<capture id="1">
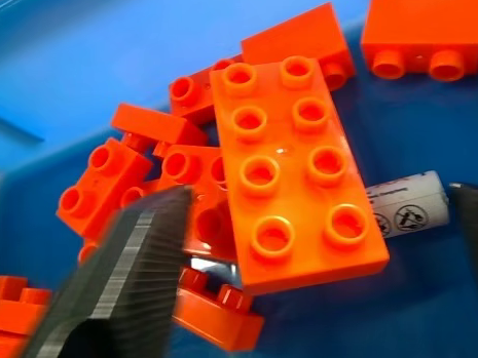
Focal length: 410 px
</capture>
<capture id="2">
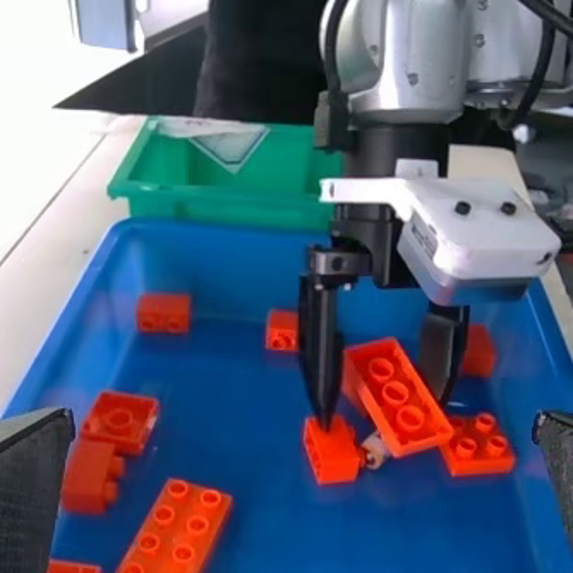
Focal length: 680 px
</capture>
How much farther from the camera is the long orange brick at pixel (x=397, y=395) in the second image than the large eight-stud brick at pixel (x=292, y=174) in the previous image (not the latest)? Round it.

0.22 m

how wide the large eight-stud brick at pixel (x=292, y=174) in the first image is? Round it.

0.03 m

